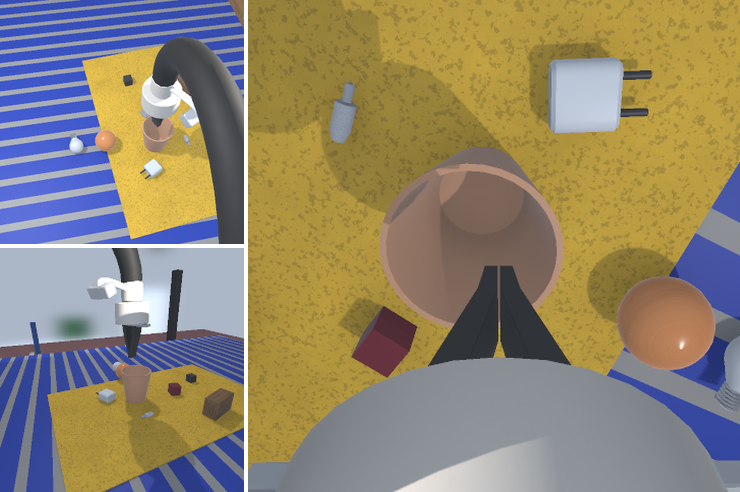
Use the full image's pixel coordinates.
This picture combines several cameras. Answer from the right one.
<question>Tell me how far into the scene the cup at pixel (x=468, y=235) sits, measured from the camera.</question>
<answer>28.8 cm</answer>
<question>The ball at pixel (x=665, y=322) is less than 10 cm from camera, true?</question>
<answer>No</answer>
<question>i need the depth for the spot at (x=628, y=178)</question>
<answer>27.7 cm</answer>
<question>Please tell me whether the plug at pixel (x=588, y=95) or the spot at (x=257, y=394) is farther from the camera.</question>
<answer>The spot at (x=257, y=394)</answer>
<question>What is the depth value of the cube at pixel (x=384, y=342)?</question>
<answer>29.8 cm</answer>
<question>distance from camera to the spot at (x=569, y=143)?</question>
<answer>26.9 cm</answer>
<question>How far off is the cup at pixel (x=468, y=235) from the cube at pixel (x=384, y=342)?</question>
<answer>8.9 cm</answer>
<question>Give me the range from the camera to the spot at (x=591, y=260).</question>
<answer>30.0 cm</answer>
